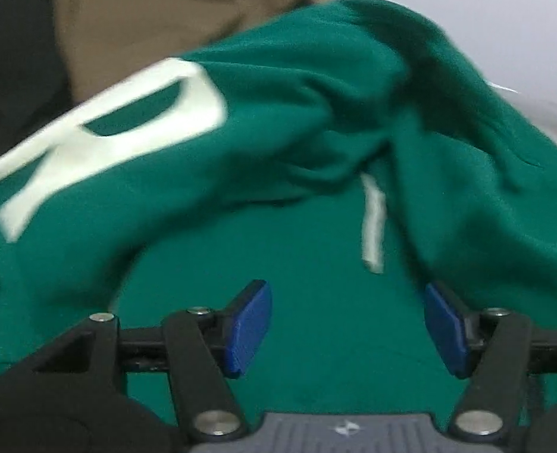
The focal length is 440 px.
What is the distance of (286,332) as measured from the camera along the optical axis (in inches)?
9.17

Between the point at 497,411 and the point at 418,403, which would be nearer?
the point at 497,411

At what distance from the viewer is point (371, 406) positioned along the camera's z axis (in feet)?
0.691

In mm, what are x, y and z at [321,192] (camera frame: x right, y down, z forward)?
(33, -26, 337)

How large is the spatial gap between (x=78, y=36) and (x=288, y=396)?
0.297 m

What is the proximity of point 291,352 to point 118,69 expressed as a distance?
242 mm

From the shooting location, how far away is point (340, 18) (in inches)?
13.81

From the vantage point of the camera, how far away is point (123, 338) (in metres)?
0.101

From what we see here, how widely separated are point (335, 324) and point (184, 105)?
0.180m

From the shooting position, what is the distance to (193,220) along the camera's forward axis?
28.6cm

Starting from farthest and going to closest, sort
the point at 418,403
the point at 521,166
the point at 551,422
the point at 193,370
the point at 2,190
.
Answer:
the point at 521,166
the point at 2,190
the point at 418,403
the point at 193,370
the point at 551,422

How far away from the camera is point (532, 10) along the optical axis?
48.34 inches

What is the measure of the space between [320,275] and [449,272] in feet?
0.268

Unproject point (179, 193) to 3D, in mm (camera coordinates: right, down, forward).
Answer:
(-62, -20, 269)

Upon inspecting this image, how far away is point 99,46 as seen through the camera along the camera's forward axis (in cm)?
31.0

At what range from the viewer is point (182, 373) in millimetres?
81

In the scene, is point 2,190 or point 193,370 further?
point 2,190

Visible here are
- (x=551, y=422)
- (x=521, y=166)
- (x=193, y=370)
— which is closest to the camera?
(x=551, y=422)

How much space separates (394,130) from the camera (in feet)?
1.232

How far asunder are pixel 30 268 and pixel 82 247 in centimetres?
3.6

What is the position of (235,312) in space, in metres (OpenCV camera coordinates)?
(-0.012, 0.023, 0.116)

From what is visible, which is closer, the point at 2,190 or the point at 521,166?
the point at 2,190

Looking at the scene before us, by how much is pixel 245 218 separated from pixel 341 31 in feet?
0.578
